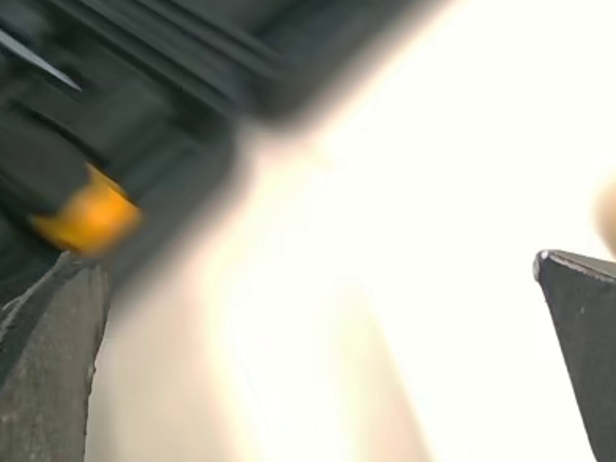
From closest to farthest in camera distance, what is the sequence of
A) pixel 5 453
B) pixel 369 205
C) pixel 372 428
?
pixel 5 453
pixel 372 428
pixel 369 205

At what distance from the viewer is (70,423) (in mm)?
79

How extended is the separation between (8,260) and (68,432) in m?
0.098

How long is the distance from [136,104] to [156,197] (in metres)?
0.040

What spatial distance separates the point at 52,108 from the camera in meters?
0.181

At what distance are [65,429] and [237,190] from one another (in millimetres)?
108

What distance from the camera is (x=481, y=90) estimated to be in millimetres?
197

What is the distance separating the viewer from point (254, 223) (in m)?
0.173

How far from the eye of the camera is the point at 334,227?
6.75 inches

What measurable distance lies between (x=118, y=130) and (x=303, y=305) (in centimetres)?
7.4

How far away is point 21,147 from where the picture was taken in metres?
0.165

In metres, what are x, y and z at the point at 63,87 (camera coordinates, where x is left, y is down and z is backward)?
(0.074, -0.044, -0.185)

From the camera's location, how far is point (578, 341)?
9.0 cm

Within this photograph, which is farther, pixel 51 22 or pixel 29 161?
pixel 51 22

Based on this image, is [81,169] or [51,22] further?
[51,22]

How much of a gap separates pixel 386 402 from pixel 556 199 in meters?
0.076

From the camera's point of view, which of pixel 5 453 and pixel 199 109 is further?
pixel 199 109

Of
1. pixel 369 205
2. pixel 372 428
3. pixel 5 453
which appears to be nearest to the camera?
pixel 5 453

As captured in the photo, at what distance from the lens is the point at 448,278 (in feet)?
0.535

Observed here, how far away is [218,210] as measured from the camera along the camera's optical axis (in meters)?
0.175

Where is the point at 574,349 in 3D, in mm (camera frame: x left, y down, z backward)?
(-39, 17, -91)

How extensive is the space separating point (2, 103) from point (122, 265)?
75mm

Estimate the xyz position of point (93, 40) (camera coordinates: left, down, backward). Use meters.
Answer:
(0.068, -0.061, -0.193)
